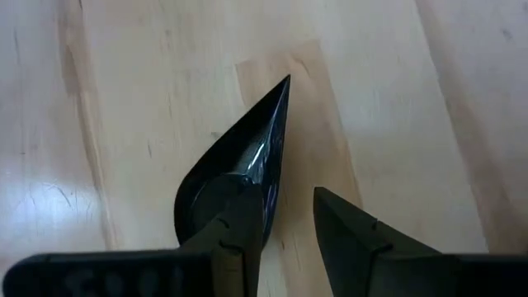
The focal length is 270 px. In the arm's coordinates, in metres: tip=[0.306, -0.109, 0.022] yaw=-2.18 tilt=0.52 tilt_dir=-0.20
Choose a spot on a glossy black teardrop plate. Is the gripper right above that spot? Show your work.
Glossy black teardrop plate: pixel (239, 164)
Where the gripper would land: (298, 195)
Offset right in the image ≈ -0.023 m
Offset up in the image ≈ 0.014 m
Image right, in the arm's axes = (cos(yaw), sin(yaw)) = (cos(-2.18), sin(-2.18)) = (-0.572, -0.820)
Image up, in the arm's axes = (-sin(yaw), cos(yaw)) = (0.820, -0.572)
Move = offset right × image right + offset up × image up = -0.023 × (-0.572, -0.820) + 0.014 × (0.820, -0.572) = (0.025, 0.011) m
Target = tip + move = (0.306, -0.109) + (0.025, 0.011) = (0.331, -0.098) m
Length of the move = √(0.025² + 0.011²) = 0.027 m
Lined up (within 0.02 m)? 0.027 ≥ 0.02, so no
